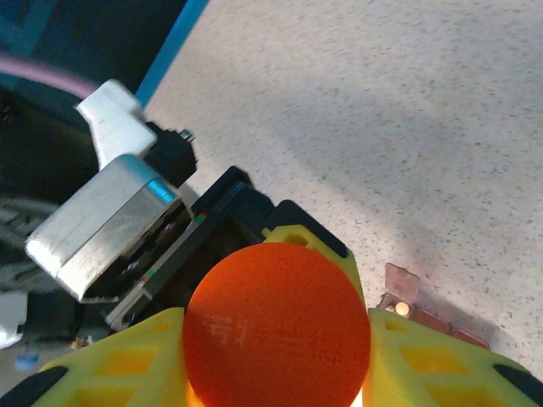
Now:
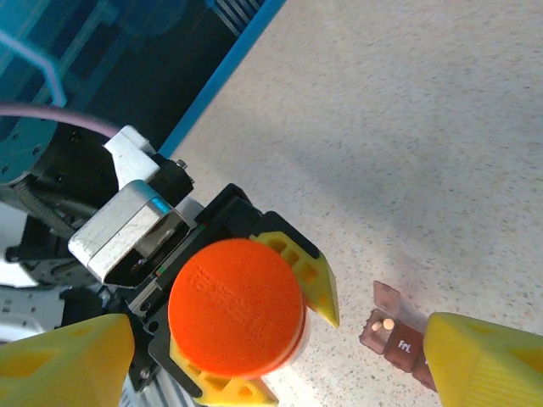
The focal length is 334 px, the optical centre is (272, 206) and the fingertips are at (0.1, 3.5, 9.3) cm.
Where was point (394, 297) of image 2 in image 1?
[411, 282]
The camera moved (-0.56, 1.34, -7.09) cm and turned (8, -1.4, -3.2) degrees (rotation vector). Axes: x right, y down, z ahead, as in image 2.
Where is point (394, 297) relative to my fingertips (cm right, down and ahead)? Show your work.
Same point in image 1: (411, 282)
Lens distortion: small
Corrected for the turn = (411, 282) rotated by (-8, 1.4, 3.2) degrees = (421, 343)
Disparity in y = 343 - 297 = 46 px
Pixels from centre = 343 - 206 = 137 px
Depth = (focal length * move down - pixels from centre * move ahead) / disparity = (334 * 1.34 - 137 * (-7.09)) / 46 = (447.56 - (-971.33)) / 46 = 1418.89 / 46 = 30.8 cm
Right of the camera = (x - centre x) * depth / focal length = (394 - 272) * 30.8 / 334 = 11.3 cm
Down from the camera = (y - centre y) * depth / focal length = (297 - 206) * 30.8 / 334 = 8.4 cm
From the fingertips = (right, down, depth) - fingertips = (11.3, 8.4, 30.8) - (0.1, 3.5, 9.3) = (11.2, 4.9, 21.5) cm
If I closed now, would that point be between the fingertips? no
